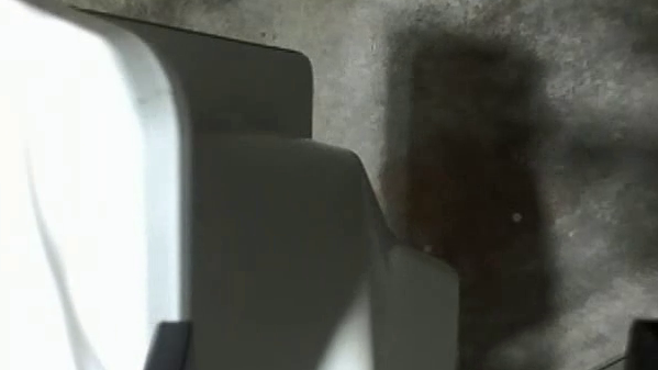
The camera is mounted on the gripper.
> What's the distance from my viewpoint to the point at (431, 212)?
106.0 centimetres
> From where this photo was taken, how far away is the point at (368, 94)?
106.8 centimetres
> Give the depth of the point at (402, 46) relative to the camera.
105.3 centimetres
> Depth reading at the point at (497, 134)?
103.1 centimetres
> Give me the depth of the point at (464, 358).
106.6 centimetres
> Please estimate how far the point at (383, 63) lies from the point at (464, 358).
40.0 centimetres
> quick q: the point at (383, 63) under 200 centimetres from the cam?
yes
